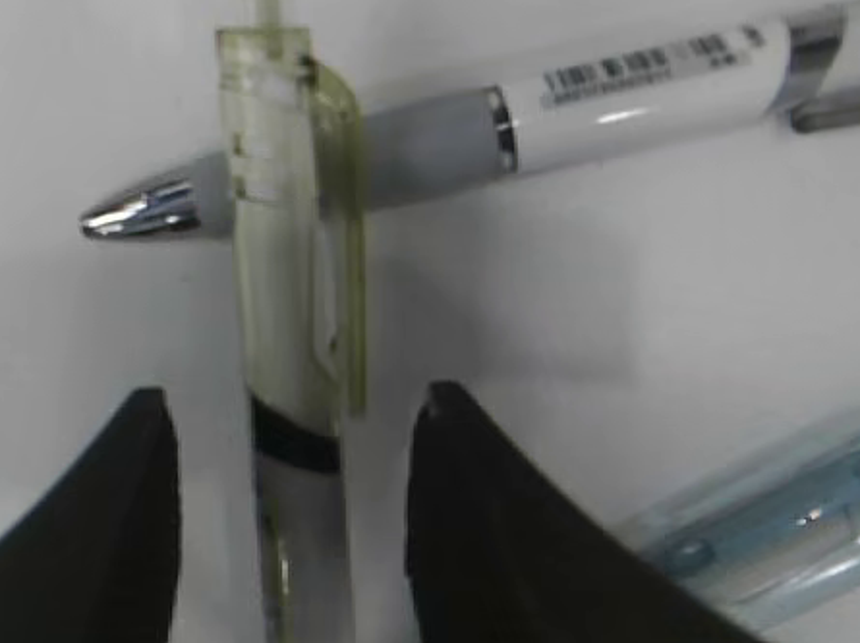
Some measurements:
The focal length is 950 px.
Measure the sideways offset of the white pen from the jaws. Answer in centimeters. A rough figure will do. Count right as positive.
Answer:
6
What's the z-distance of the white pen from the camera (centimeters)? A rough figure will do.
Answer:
11
